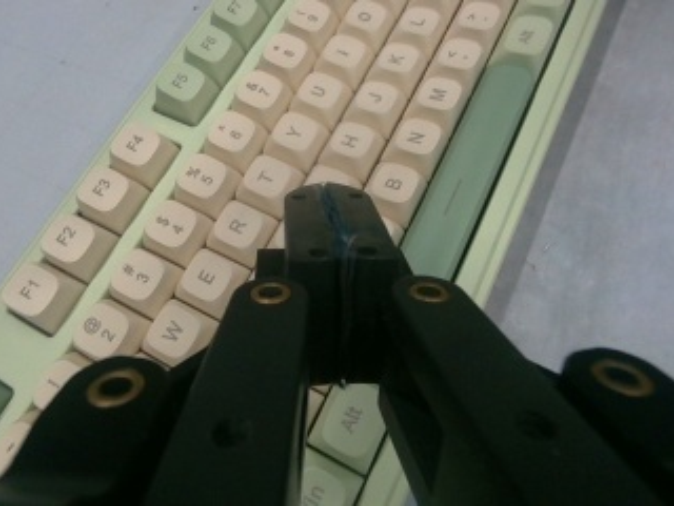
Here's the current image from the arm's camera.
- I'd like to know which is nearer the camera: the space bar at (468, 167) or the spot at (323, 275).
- The spot at (323, 275), by the look of it.
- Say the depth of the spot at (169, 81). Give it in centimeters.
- Its depth is about 15.7 cm.
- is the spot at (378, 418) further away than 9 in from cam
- no
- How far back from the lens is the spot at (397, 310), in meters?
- Its depth is about 0.078 m.
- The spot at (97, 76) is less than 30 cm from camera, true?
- yes
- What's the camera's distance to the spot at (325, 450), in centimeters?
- Approximately 12.0 cm.
